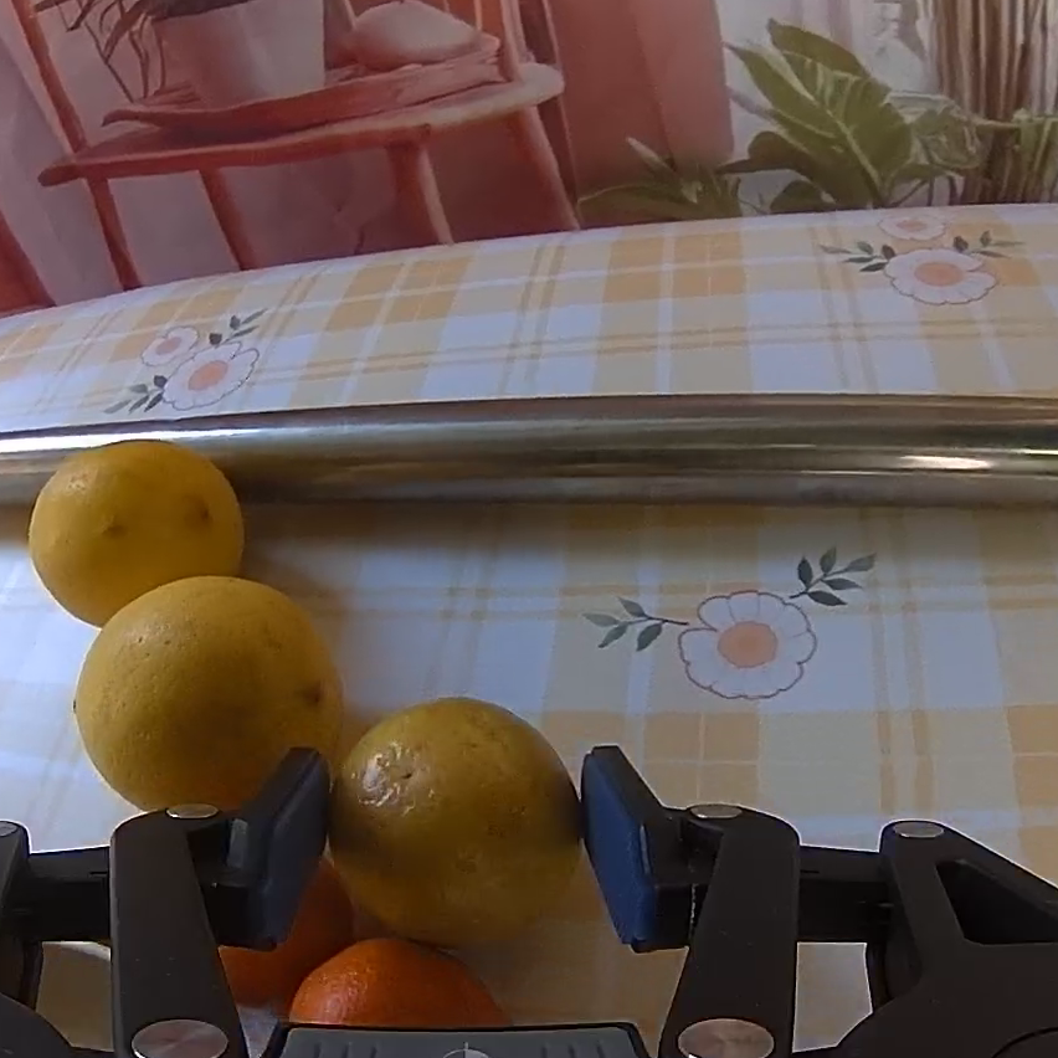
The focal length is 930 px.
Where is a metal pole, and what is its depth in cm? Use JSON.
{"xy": [746, 443], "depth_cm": 21.3}
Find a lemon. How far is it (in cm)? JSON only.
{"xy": [453, 817], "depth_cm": 12.8}
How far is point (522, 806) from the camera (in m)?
0.130
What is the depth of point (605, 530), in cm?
24.0
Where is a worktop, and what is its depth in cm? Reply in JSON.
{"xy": [995, 679], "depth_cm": 18.1}
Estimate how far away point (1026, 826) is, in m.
0.158
